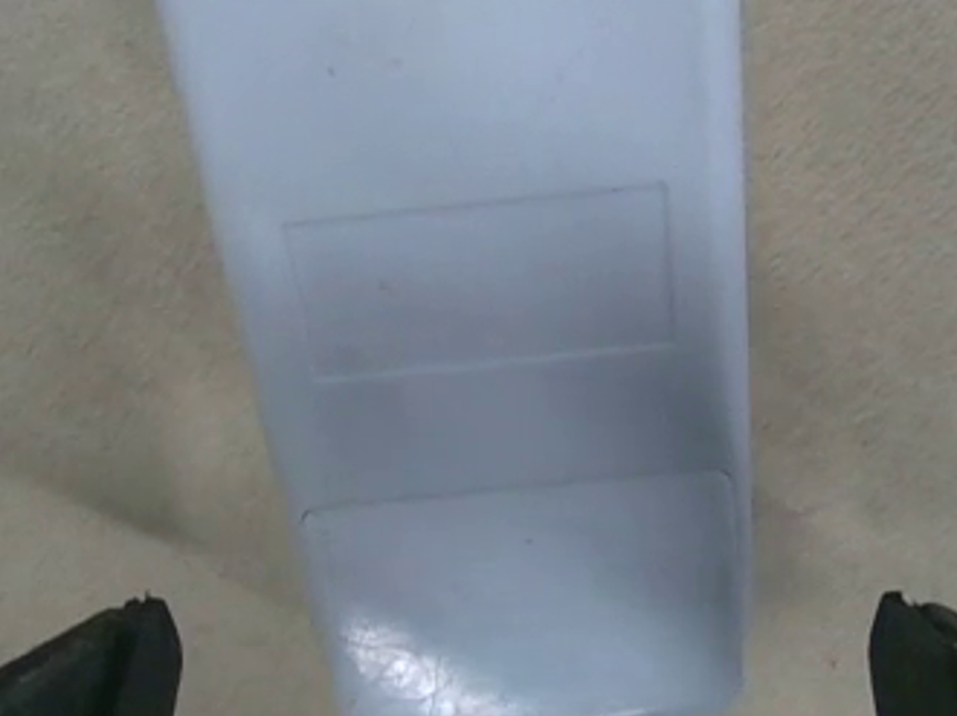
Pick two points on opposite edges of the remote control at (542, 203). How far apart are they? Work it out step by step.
Actual size: about 5.2 cm
Edge pixels: (211, 213), (744, 197)
Size in the image = sqrt((744 - 211)^2 + (213 - 197)^2) = 533 px
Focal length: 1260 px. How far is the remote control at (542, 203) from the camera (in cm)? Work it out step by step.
Depth = focal length * actual size / size in the image = 1260 * 5.2 / 533 = 12.3 cm
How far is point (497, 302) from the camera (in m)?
0.13
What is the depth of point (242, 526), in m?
0.16
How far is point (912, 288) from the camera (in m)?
0.15
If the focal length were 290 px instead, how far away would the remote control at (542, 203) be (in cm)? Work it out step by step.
Depth = focal length * actual size / size in the image = 290 * 5.2 / 533 = 2.8 cm
